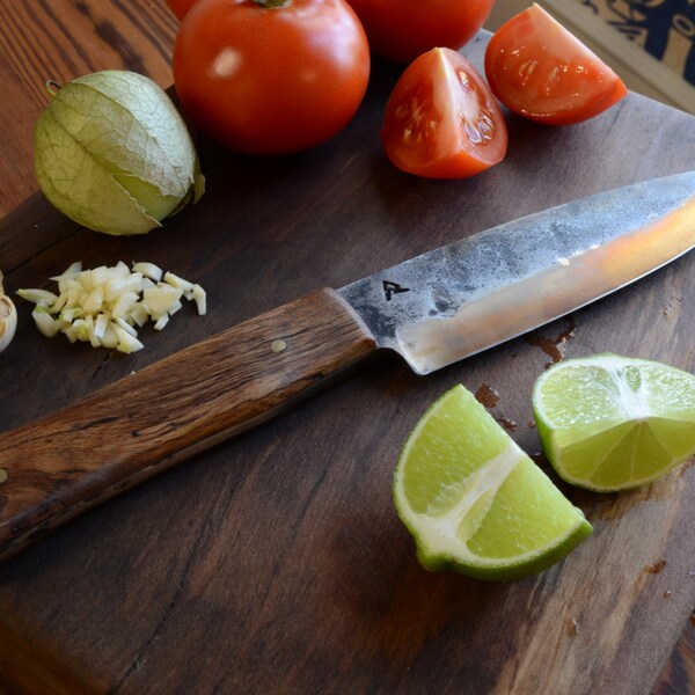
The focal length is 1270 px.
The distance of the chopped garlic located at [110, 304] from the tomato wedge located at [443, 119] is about 0.124m.
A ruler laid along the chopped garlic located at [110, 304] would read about 0.052m.
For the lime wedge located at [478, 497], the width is 0.039m.
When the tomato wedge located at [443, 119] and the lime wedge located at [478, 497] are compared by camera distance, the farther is the tomato wedge.
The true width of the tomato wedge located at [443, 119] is 0.042m.
